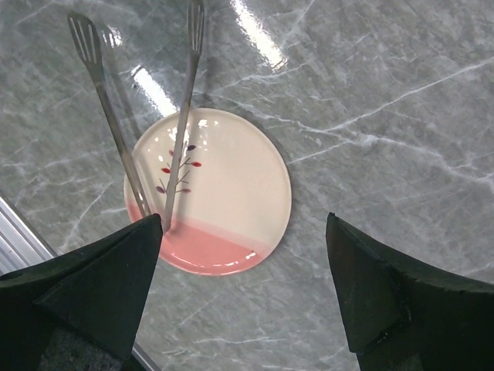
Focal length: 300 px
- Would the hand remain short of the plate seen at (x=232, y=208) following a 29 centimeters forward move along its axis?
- No.
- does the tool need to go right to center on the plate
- No.
